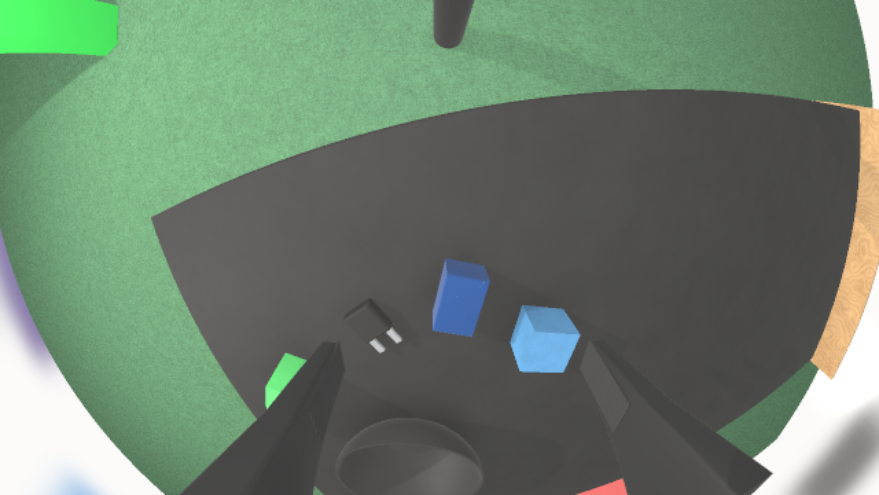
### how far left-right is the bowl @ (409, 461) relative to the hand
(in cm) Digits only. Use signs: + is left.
4.8

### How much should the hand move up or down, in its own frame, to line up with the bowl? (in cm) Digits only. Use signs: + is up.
-35.6

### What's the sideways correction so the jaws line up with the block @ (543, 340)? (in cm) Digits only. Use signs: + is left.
-8.4

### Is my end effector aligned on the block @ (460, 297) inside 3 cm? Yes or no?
no

